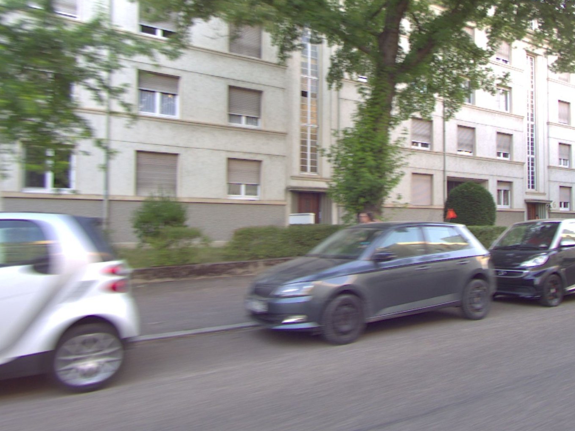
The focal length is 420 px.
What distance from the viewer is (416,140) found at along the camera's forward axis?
22948mm

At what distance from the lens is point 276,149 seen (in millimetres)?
18952

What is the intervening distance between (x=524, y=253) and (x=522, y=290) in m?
0.64

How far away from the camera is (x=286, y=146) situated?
19.3m

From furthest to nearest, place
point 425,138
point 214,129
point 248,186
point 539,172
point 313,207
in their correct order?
1. point 539,172
2. point 425,138
3. point 313,207
4. point 248,186
5. point 214,129

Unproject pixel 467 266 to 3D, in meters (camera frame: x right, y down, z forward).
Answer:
(2.70, 0.73, 6.08)

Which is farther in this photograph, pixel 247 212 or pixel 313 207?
pixel 313 207

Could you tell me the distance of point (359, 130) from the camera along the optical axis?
11.0 metres

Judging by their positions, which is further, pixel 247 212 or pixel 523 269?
pixel 247 212

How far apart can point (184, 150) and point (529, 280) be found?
538 inches

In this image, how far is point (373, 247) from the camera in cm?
547

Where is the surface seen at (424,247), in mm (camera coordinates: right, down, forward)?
(1943, 440, 5800)

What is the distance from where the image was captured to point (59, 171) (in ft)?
29.3

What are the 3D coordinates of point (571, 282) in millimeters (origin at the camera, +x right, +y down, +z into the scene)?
(5250, 1199, 7356)

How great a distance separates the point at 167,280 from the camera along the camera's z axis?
9548 mm

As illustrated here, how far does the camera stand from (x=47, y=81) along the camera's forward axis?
789cm

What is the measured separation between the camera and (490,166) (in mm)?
25324

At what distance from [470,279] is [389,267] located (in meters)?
1.57

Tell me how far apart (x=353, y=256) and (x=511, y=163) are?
25.5 m

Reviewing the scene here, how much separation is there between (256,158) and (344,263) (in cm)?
1404

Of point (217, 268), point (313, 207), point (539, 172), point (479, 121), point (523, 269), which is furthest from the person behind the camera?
point (539, 172)

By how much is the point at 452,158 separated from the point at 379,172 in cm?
1489
